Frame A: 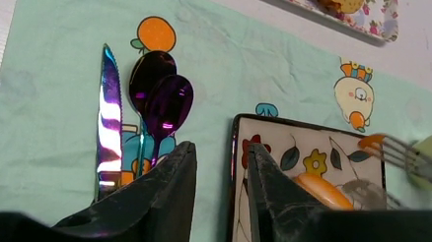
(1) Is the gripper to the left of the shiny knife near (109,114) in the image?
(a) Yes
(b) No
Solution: b
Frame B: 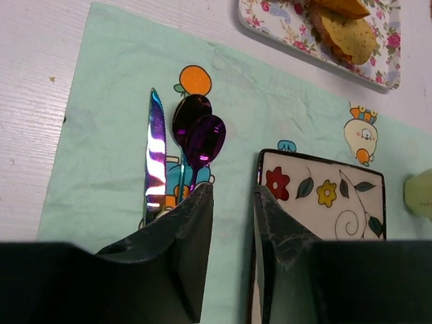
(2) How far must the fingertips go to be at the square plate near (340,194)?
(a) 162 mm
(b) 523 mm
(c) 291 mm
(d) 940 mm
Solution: c
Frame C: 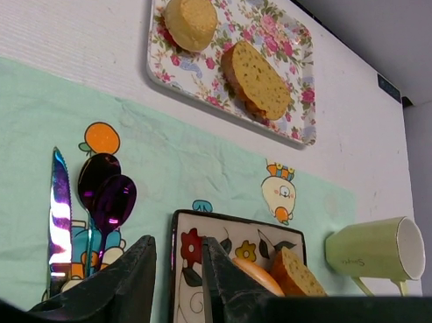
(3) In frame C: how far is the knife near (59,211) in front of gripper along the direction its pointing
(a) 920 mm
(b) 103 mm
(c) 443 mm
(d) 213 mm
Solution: b
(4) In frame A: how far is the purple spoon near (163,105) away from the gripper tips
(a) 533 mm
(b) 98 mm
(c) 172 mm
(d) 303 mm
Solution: c
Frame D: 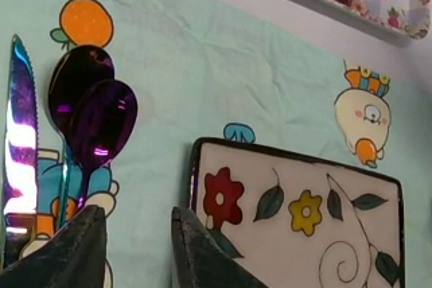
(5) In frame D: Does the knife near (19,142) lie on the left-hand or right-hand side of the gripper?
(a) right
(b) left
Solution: b
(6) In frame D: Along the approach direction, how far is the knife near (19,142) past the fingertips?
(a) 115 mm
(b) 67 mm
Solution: a
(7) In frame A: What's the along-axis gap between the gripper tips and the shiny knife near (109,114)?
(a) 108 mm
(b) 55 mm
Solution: a
